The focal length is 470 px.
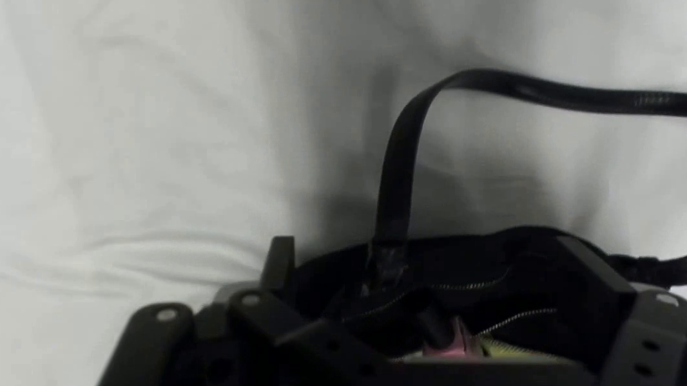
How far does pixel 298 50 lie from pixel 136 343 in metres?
0.221

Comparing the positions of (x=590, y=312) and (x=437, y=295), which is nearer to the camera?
(x=590, y=312)

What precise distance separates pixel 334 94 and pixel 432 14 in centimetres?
7.4

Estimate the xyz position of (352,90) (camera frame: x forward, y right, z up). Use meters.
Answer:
(0.293, 0.006, 0.064)

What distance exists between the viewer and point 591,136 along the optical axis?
0.305 m

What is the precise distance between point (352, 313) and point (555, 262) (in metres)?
0.110

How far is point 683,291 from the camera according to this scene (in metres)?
0.344

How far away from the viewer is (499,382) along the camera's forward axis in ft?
0.299

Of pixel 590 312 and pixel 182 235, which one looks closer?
pixel 590 312

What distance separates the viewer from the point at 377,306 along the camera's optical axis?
0.237 m

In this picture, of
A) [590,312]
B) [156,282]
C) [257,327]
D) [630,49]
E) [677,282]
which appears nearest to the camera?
[257,327]

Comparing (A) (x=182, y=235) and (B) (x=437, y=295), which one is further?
(A) (x=182, y=235)

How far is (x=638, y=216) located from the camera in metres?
0.325

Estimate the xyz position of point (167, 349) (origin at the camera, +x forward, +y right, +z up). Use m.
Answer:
(0.096, -0.036, -0.032)

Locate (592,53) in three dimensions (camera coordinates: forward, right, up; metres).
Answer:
(0.287, 0.150, 0.085)

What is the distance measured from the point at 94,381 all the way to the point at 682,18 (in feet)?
1.526

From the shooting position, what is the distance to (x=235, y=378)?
11.5 centimetres

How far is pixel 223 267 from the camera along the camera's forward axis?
12.96 inches

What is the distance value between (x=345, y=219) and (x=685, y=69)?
229mm

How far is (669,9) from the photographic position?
27.9 centimetres

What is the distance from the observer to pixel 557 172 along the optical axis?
0.314 metres

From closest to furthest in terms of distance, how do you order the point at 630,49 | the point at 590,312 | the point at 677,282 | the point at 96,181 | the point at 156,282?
the point at 590,312
the point at 677,282
the point at 630,49
the point at 96,181
the point at 156,282

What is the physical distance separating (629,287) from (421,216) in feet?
0.637
